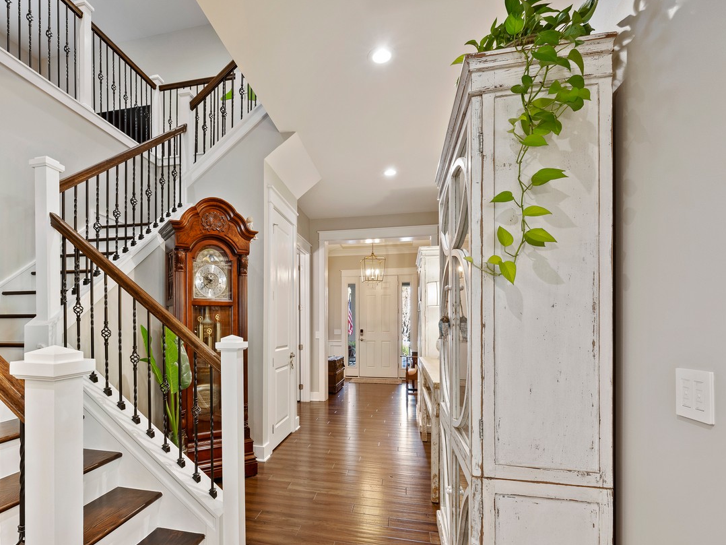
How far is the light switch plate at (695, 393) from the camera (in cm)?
97.0
